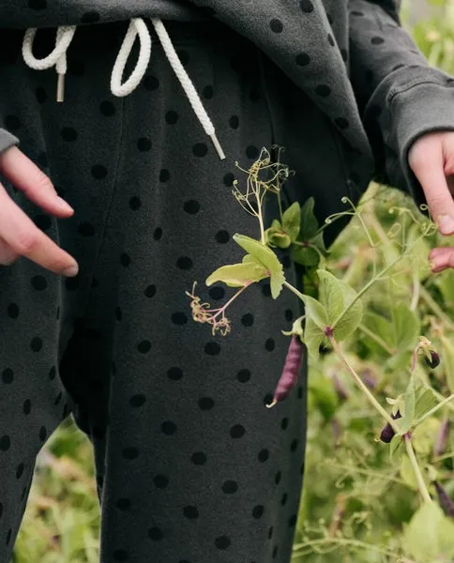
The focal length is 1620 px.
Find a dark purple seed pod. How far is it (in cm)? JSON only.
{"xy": [289, 371], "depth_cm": 145.4}
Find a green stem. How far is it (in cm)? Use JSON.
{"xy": [365, 388], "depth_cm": 130.4}
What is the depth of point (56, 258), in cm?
133.9
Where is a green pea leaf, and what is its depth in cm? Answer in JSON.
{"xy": [340, 304], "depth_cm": 132.6}
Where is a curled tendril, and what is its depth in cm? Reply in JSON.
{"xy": [261, 180], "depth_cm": 155.4}
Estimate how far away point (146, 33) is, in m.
1.45
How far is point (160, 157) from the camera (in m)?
1.50
